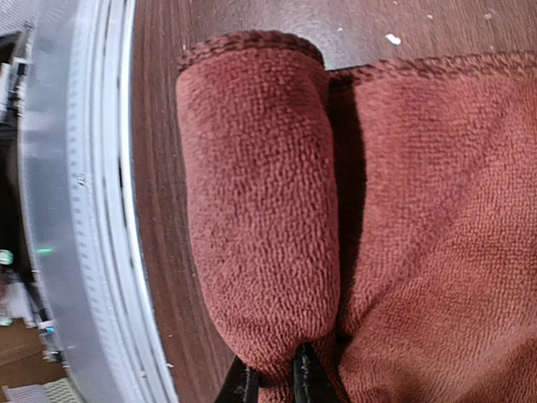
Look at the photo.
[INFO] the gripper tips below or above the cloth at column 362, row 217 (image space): Below
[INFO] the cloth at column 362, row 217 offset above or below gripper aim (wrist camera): Up by 5 centimeters
